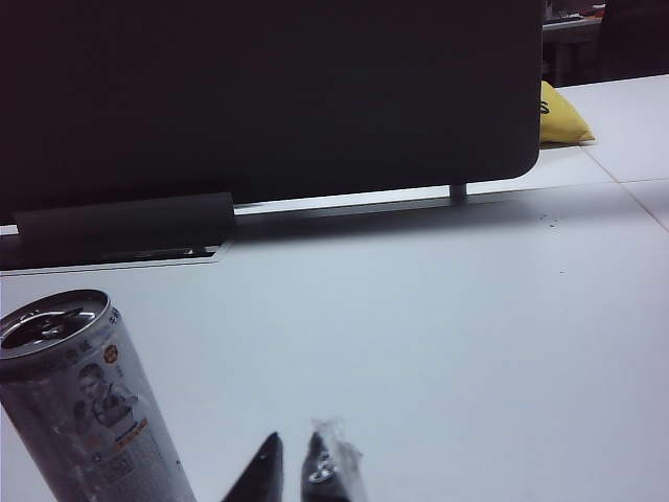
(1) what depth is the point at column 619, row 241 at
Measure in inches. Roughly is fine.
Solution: 19 in
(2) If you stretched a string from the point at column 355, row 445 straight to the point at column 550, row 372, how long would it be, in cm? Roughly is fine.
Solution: 14 cm
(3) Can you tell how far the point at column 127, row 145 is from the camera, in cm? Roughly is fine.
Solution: 68 cm
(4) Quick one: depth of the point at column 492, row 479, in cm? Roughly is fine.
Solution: 27 cm
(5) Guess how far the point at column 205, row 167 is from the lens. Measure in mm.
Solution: 681 mm
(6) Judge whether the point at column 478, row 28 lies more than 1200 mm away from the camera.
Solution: no
